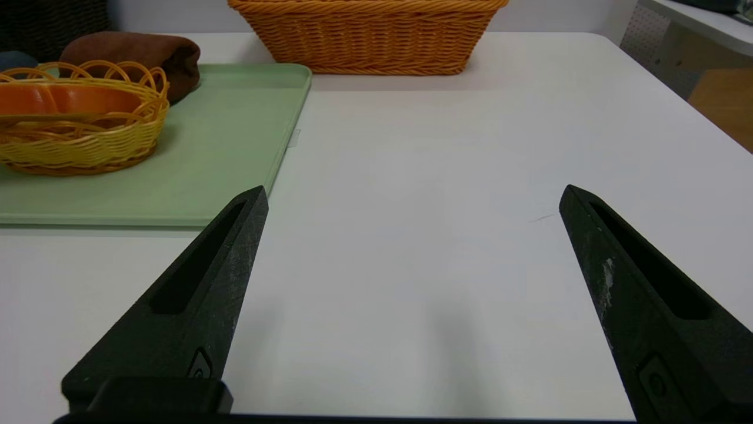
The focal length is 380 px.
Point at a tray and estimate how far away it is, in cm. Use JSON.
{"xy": [223, 146], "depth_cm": 33.2}
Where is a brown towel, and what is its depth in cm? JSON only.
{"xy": [129, 53], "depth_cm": 36.0}
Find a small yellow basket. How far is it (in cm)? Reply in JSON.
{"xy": [76, 142], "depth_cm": 26.9}
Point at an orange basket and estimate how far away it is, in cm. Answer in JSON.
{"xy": [367, 36], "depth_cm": 40.4}
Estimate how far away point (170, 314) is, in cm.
7.8
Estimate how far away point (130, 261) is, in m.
0.238
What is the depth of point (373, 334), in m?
0.200
